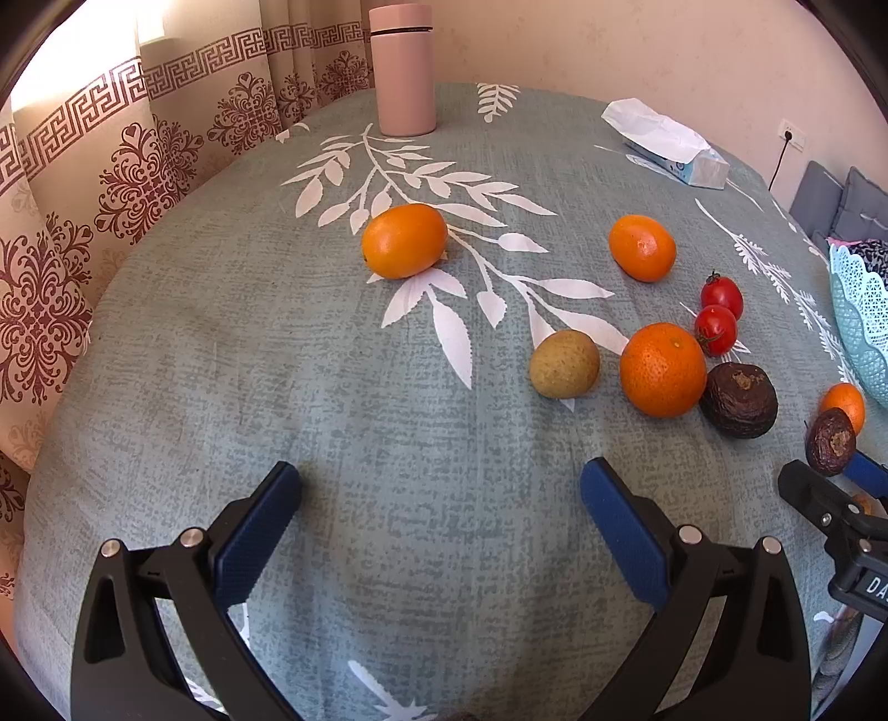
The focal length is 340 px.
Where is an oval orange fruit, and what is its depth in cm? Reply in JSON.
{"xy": [403, 240], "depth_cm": 15.1}
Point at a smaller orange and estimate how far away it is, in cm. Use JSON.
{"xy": [642, 247], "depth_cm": 15.5}
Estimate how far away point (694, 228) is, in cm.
21.5
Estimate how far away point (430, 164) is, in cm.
25.2
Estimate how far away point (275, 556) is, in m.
0.09
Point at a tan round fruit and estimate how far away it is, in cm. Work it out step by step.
Location: (565, 363)
Endpoints: (564, 329), (564, 399)
Span in the image = 399 - 329 = 70 px
True span ≈ 2.6 cm
Distance from the camera = focal length · true span / span in the image = 340 · 2.6 / 70 = 12.6 cm
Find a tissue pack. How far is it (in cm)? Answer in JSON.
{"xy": [674, 146], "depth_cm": 24.5}
